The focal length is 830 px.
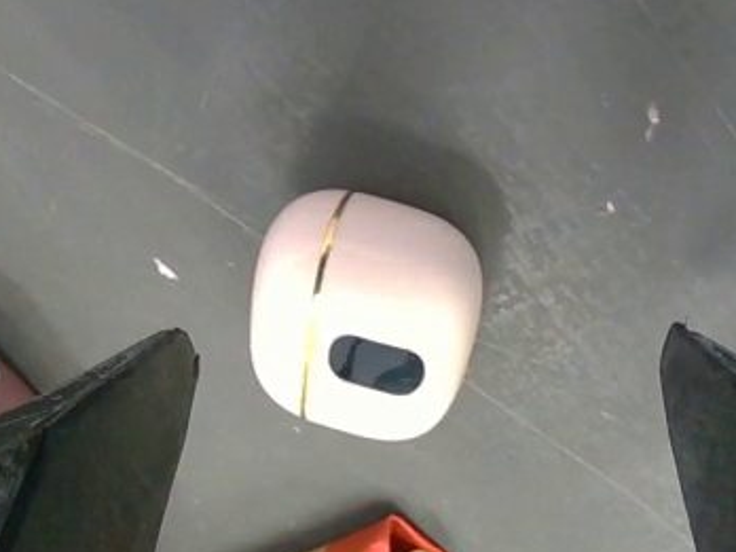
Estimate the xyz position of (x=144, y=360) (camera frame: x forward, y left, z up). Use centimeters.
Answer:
(12.8, 3.3, -1.3)

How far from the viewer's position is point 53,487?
99 mm

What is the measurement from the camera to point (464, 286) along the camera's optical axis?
0.155 metres

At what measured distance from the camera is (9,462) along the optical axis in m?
0.092

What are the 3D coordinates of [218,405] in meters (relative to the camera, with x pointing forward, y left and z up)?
(0.216, 0.037, -0.032)

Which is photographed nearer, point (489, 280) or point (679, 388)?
point (679, 388)

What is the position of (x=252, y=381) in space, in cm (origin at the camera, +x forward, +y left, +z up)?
(20.7, 2.8, -2.6)

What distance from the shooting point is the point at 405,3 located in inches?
5.67

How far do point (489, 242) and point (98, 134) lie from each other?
8.6cm

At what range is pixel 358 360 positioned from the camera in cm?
16.1

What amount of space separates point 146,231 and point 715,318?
124 mm

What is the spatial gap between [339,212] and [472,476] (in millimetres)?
85

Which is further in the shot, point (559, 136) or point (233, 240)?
point (233, 240)

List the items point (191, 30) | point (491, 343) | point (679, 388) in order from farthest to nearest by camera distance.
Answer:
point (491, 343), point (191, 30), point (679, 388)

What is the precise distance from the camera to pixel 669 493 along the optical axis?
0.190 m

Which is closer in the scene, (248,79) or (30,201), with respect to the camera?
(248,79)

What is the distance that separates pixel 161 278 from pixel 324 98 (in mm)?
65

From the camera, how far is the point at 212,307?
198 millimetres

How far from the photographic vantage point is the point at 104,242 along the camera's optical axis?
0.196 meters

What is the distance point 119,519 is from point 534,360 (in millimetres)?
94

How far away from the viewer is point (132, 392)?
12.3 cm

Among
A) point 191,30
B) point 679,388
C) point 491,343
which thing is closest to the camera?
point 679,388
